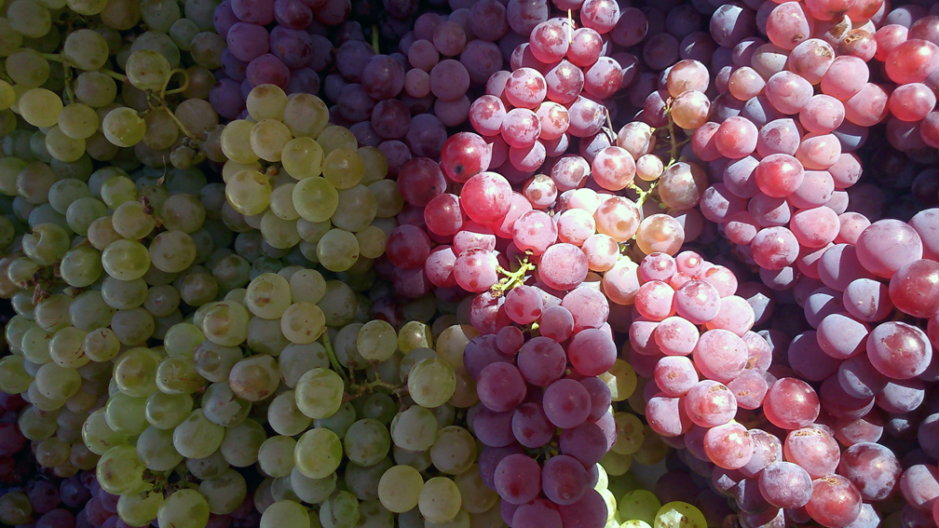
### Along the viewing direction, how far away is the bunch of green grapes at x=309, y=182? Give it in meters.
0.264 m

